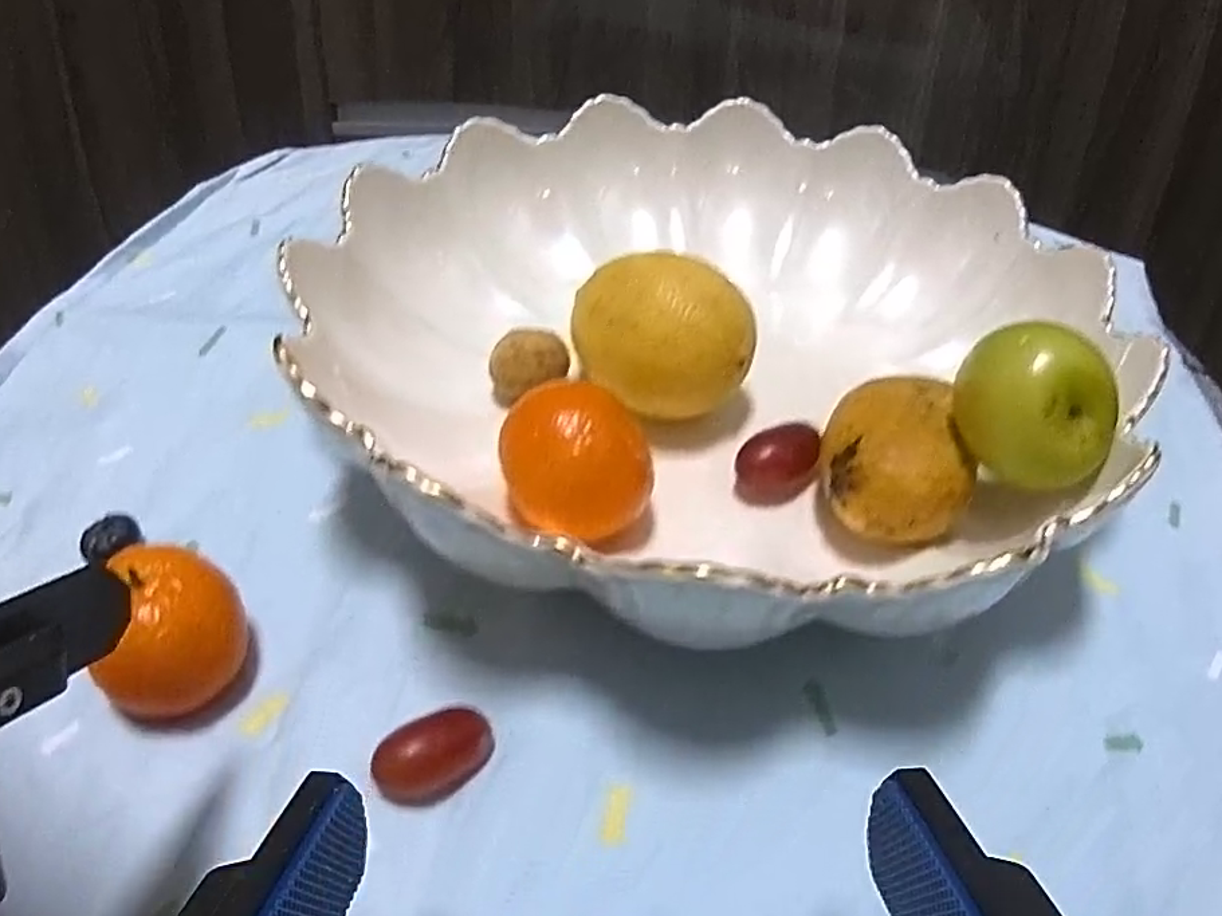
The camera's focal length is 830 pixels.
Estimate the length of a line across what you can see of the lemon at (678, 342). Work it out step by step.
True span ≈ 5.7 cm
Opposite edges: (590, 277), (736, 386)
Span in the image = √((736 − 590)² + (386 − 277)²) = 182 px
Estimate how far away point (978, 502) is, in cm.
22.2
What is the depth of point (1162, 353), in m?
0.20
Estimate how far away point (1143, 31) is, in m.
0.44
